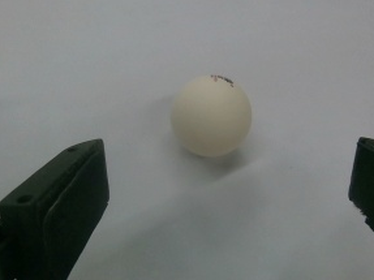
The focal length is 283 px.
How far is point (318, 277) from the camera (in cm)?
11.8
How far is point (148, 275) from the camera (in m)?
0.11
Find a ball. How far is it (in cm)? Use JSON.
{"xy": [211, 116], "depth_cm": 12.3}
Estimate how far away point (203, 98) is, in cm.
12.4
